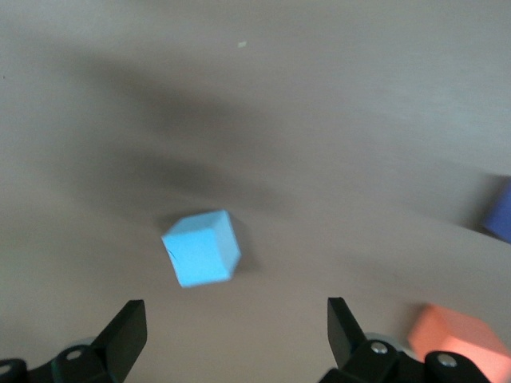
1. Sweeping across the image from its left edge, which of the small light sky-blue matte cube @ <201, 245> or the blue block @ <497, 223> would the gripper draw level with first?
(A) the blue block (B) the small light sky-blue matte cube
B
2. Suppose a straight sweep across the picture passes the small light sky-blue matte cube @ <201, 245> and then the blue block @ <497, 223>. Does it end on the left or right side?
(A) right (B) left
A
